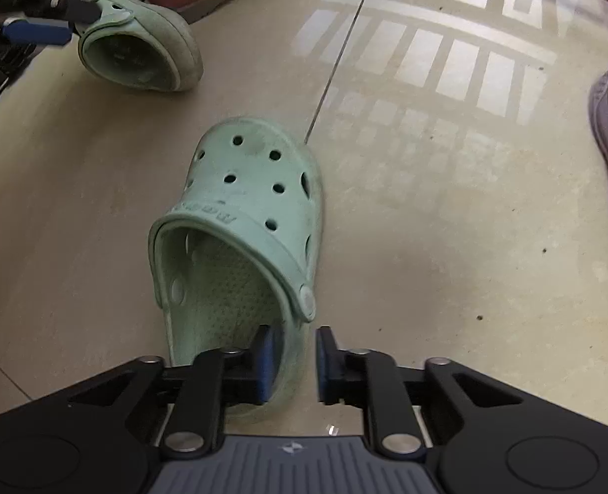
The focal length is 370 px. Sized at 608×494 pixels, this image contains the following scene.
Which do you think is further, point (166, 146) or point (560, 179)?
point (166, 146)

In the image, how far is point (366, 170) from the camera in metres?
0.226

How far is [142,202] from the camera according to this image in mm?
249

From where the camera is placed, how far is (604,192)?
0.628 feet

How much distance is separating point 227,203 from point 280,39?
19.4 cm

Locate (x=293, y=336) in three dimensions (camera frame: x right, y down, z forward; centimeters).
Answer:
(-0.5, 4.0, 16.0)

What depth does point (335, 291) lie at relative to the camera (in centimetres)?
20.4

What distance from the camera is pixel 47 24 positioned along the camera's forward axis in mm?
188

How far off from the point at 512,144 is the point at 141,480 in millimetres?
260

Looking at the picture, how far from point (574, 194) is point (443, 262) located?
110 mm

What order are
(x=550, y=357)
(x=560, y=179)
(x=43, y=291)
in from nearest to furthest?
(x=550, y=357) < (x=560, y=179) < (x=43, y=291)

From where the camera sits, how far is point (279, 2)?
0.998 feet

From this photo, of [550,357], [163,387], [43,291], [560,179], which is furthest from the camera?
[43,291]

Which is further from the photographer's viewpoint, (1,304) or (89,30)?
(1,304)

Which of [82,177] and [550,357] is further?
[82,177]

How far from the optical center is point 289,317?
0.162 metres

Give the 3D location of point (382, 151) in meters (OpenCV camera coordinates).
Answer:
(0.050, -0.061, 0.229)

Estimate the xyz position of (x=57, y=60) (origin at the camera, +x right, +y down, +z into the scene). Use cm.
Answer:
(-32.3, -24.5, 36.1)

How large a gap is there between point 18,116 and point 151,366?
44.9 centimetres

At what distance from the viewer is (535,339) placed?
0.175 m

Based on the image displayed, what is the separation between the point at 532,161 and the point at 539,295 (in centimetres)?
9.1

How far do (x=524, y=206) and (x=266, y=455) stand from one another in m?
0.213

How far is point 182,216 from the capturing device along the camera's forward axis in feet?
0.502
